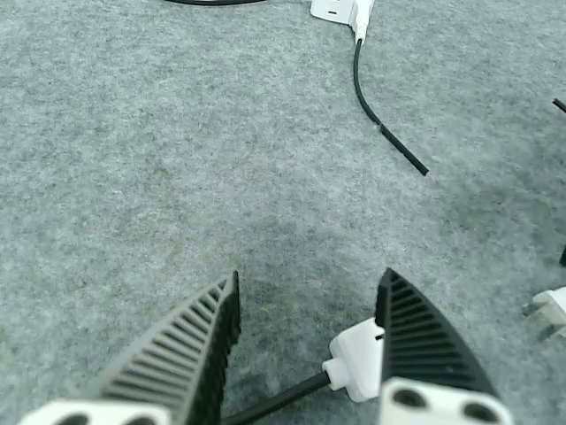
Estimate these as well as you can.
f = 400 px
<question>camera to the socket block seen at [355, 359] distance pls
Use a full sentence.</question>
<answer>The socket block seen at [355, 359] is at a depth of 16.7 centimeters.</answer>
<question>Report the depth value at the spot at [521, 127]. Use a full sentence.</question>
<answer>Looking through the camera, the spot at [521, 127] is about 30.5 centimeters away.</answer>
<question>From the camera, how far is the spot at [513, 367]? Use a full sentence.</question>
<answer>Looking through the camera, the spot at [513, 367] is about 19.6 centimeters away.</answer>
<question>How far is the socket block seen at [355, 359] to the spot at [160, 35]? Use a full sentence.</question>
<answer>The actual distance between the socket block seen at [355, 359] and the spot at [160, 35] is close to 27.0 centimeters.</answer>
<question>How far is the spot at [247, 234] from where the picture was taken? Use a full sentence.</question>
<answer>From where the picture was taken, the spot at [247, 234] is about 21.6 centimeters away.</answer>
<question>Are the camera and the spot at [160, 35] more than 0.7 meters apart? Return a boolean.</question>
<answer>false</answer>
